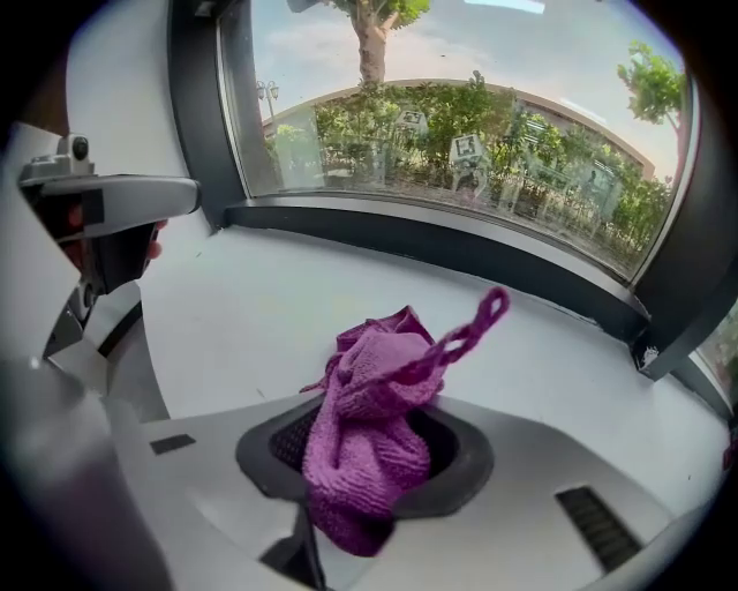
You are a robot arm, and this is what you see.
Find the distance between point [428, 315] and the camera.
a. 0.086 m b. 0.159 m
b
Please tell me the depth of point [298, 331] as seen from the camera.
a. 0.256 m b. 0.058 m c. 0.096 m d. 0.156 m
d
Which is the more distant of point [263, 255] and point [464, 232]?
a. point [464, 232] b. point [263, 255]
b
